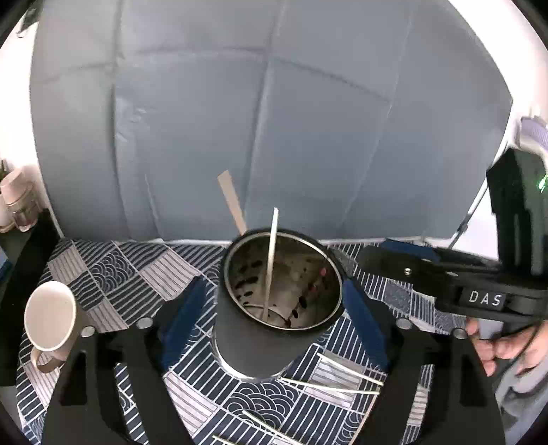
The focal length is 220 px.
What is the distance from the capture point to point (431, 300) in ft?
1.262

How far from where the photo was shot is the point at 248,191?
0.331 metres

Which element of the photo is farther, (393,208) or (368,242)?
(368,242)

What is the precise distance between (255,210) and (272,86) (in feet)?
0.651

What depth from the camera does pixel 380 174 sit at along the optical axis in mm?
362

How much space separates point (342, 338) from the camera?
0.292 m

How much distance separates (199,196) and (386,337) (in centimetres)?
30.6

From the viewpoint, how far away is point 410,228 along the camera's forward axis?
511 millimetres

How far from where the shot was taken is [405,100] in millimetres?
271

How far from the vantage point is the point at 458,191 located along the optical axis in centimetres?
46.4

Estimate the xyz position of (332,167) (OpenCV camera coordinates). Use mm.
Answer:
(93, -88, 332)

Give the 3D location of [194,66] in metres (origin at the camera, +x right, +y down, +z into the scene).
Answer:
(-0.094, -0.185, 0.194)

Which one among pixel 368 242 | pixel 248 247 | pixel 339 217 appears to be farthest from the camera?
pixel 368 242

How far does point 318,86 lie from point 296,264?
8.94 inches

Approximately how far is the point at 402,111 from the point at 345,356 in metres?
0.403

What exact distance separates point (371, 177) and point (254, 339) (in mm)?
336

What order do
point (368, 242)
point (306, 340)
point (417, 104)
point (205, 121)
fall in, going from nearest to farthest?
1. point (306, 340)
2. point (205, 121)
3. point (417, 104)
4. point (368, 242)

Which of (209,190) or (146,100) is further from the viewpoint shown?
(209,190)

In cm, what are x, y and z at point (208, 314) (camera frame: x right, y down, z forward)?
(-9.3, 13.1, 27.9)

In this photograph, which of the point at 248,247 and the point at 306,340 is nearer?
the point at 306,340

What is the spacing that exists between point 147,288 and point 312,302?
0.244 metres

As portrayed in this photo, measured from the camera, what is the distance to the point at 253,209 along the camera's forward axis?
14.02 inches

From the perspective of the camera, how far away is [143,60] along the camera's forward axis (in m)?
0.169
